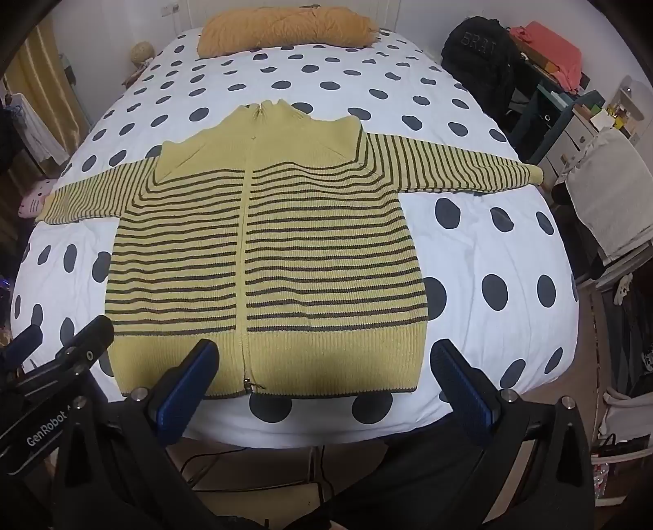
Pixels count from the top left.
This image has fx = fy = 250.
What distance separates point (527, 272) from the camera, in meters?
The depth is 0.367 m.
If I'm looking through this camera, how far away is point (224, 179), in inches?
About 16.1 in.
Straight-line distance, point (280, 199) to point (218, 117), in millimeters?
Around 359 mm, point to point.
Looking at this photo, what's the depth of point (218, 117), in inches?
20.2 in from the camera.
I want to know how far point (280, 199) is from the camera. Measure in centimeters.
That's 39.1 cm.
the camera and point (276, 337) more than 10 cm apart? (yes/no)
Yes.
